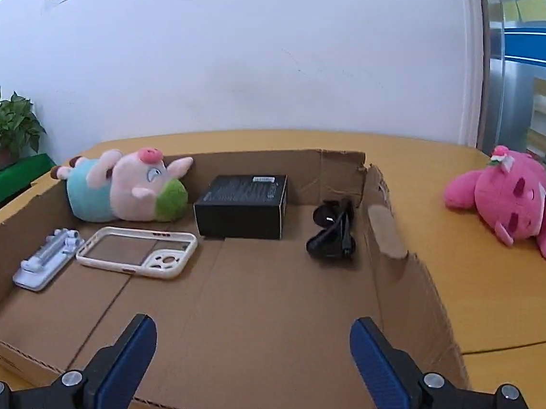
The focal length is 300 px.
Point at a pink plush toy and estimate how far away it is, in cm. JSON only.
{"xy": [499, 197], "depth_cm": 29.7}
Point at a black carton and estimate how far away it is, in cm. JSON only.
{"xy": [243, 206], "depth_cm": 32.8}
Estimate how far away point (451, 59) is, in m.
0.641
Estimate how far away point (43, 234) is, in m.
0.340
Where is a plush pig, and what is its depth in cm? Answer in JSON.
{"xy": [128, 188], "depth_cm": 35.2}
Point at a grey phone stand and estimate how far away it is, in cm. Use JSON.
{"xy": [46, 262], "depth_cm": 30.3}
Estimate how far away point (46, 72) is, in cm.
85.9
